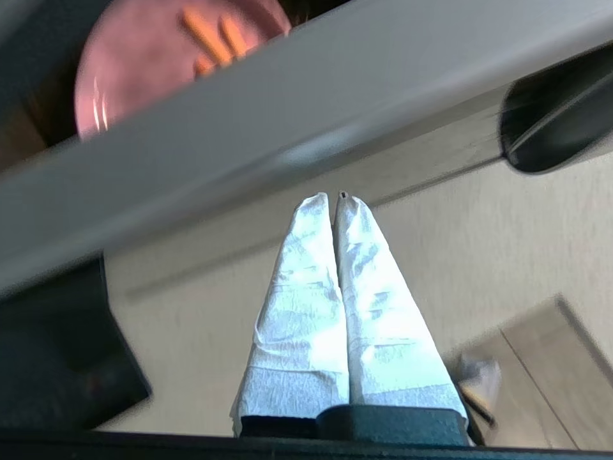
Input: quick check: the spot at pixel (590, 402) or the spot at pixel (13, 371) closer to cam?
Output: the spot at pixel (590, 402)
Input: What is the direct line distance between the spot at pixel (231, 254) and the spot at pixel (612, 423) (cm)? Round it.
Output: ~36cm
Input: Determine the distance from the spot at pixel (13, 371) to the spot at pixel (241, 266). Report lengths in cm. Round it.
Output: ~31cm
Input: So how far away from us is the spot at pixel (94, 350) in this picture (cm)? Round it.
Output: ~44cm
Input: Let me know the depth of the spot at pixel (437, 211). Report lengths in cm. Round it.
Output: ~37cm
